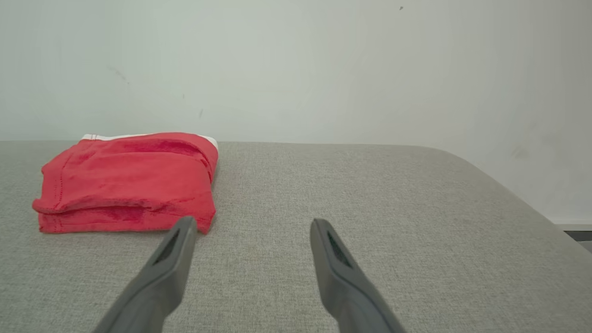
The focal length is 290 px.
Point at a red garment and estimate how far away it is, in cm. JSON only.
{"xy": [126, 184], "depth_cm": 24.3}
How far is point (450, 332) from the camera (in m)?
0.186
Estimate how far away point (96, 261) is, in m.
0.221
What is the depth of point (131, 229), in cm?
23.7
